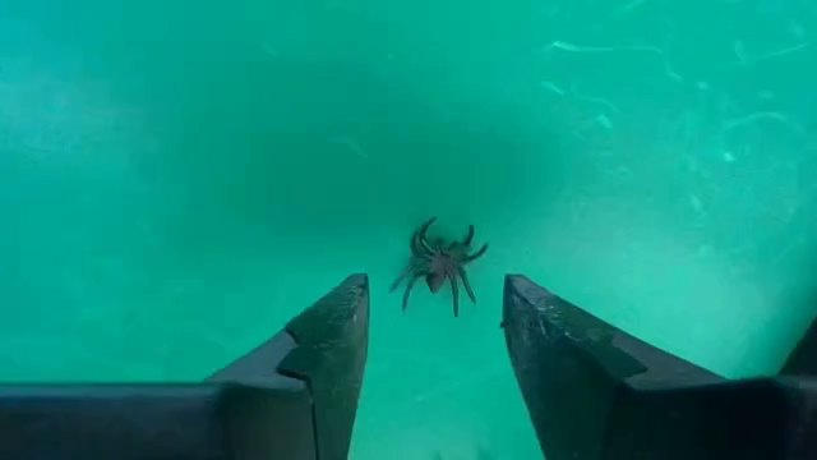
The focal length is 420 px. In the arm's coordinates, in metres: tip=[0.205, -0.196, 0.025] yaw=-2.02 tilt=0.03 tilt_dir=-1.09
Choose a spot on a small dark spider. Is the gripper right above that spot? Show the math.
Small dark spider: at (438, 266)
Where the gripper would land: (437, 254)
Error right in the picture ~ 0.001 m
Error up in the picture ~ -0.004 m
Picture right, in the arm's axes = (cos(yaw), sin(yaw)) = (cos(-2.02), sin(-2.02)) = (-0.434, -0.901)
Picture up, in the arm's axes = (-sin(yaw), cos(yaw)) = (0.901, -0.434)
Move = error right * picture right + error up * picture up = 0.001 * (-0.434, -0.901) + (-0.004) * (0.901, -0.434) = (-0.004, 0.001) m
Target = tip + move = (0.205, -0.196) + (-0.004, 0.001) = (0.201, -0.195) m
Distance to move = sqrt((-0.004)**2 + 0.001**2) = 0.004 m
Lined up (within 0.02 m)? 0.004 < 0.02, so yes
